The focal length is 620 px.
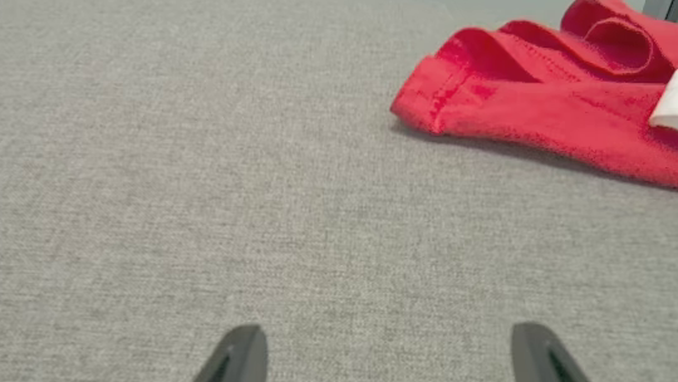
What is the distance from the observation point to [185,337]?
165 mm

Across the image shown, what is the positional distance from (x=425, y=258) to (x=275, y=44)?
16.0 centimetres

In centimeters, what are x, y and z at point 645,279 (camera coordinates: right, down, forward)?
(9.4, 2.7, 18.0)

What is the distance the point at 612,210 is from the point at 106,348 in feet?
0.53

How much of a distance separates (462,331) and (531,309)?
0.073ft

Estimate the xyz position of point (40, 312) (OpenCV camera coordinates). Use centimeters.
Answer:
(-8.0, 3.3, 17.2)

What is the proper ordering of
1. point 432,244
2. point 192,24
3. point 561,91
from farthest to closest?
1. point 192,24
2. point 561,91
3. point 432,244

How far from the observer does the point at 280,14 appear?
1.127 ft

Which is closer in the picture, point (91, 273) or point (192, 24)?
point (91, 273)

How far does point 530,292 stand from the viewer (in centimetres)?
17.6

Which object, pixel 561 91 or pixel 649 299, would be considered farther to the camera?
pixel 561 91

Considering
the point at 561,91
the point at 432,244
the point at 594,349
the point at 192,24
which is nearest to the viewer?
the point at 594,349

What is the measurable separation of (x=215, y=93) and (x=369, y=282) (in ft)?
0.40

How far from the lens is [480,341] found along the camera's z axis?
6.41 inches

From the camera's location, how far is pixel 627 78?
25.0 centimetres

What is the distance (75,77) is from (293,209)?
0.425 feet

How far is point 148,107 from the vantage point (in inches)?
10.06

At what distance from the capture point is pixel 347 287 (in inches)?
7.00

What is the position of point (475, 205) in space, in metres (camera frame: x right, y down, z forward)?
(0.046, 0.005, 0.206)

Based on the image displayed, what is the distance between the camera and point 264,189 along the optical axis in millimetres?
212

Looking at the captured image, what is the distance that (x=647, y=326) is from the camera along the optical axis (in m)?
0.17

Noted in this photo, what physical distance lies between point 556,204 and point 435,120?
5.5 centimetres

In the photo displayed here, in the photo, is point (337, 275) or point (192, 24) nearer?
point (337, 275)
